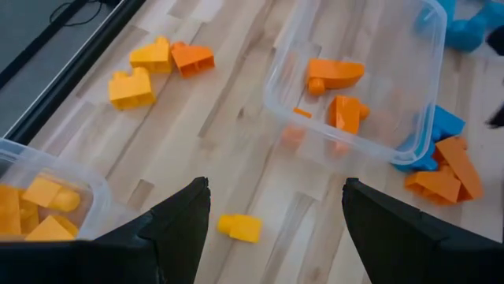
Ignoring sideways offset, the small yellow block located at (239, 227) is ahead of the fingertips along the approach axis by 18.4 cm.
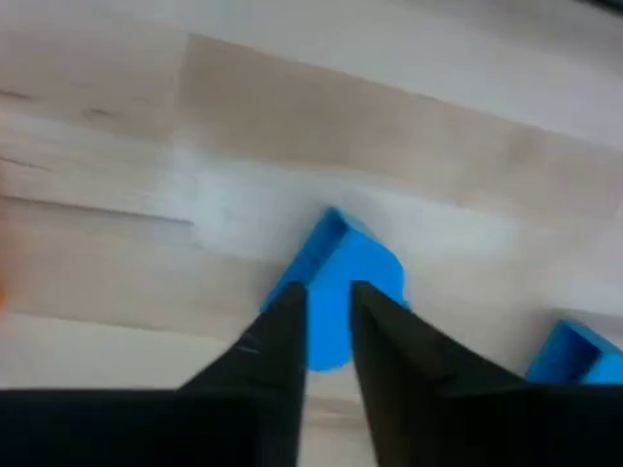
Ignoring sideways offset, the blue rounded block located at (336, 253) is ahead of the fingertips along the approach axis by 5.5 cm.
